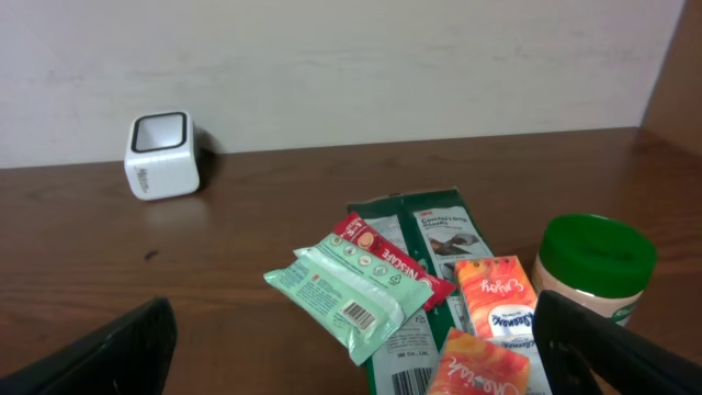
Estimate the true distance between the surface at (456,48) and the surface at (136,230). (Unit: mm)
Answer: 520 millimetres.
Kindly provide the distance between the surface at (596,264) and the surface at (178,143). (Unit: mm)
Answer: 489 millimetres.
Determine whether the surface at (229,257) is positioned at a distance of less than 200 millimetres from the camera. Reply YES or NO.
Answer: NO.
